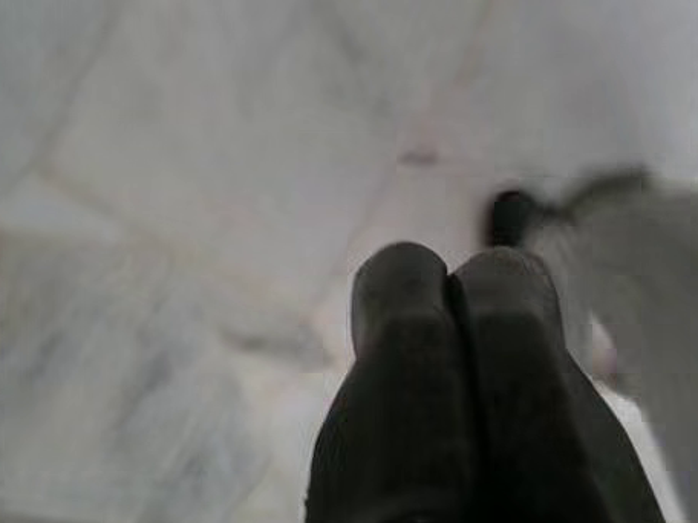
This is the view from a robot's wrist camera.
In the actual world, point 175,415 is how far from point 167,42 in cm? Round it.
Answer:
39
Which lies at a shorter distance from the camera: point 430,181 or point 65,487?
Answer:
point 430,181
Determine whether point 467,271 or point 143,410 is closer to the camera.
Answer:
point 467,271
